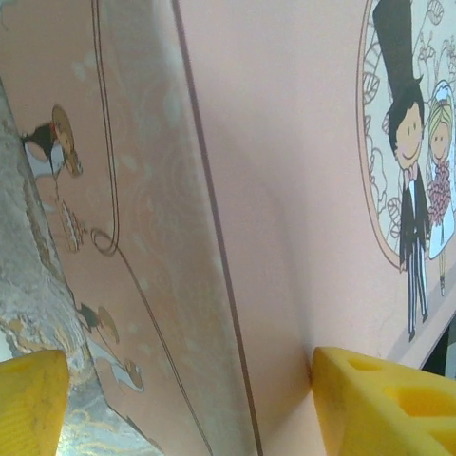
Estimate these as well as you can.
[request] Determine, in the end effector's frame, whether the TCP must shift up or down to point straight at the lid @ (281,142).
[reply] up
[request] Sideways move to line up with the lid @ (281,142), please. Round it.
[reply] right 0.02 m
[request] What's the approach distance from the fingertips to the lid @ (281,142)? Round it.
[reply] 0.01 m
